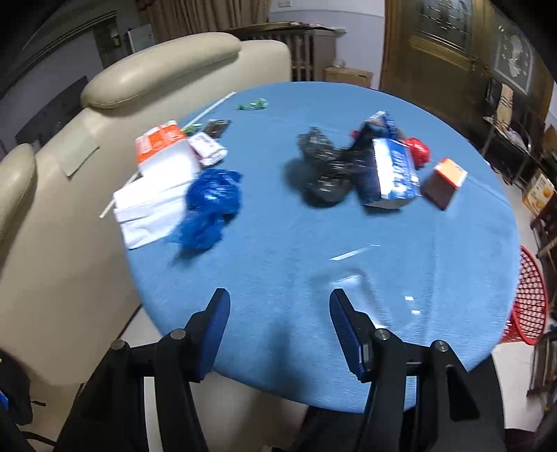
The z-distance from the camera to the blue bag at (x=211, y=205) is 21.7 centimeters.
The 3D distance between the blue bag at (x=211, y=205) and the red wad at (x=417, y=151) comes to 32.9 centimeters.
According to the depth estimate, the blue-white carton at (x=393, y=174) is 22.4 centimeters from the camera.
